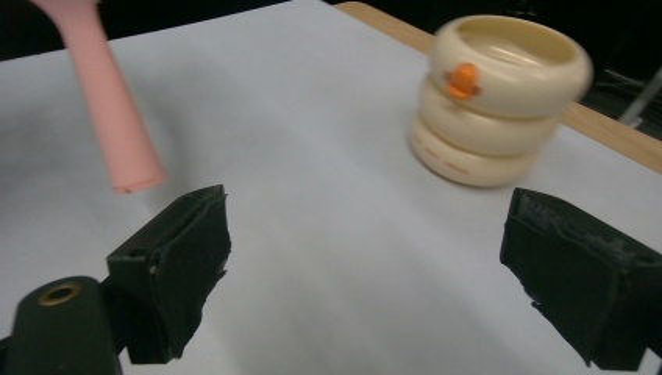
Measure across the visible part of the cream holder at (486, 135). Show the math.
True span: about 8.8 cm
Edge pixels: (420, 105), (543, 142)
Span in pixels = sqrt((543 - 420)^2 + (142 - 105)^2) = 128 px
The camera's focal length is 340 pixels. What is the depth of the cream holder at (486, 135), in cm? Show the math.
Distance = focal length * true span / span in pixels = 340 * 8.8 / 128 = 23.4 cm
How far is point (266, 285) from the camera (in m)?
0.202
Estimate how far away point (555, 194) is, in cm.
26.6
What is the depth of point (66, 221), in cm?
22.6
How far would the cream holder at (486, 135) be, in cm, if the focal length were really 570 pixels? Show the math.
Distance = focal length * true span / span in pixels = 570 * 8.8 / 128 = 39.2 cm
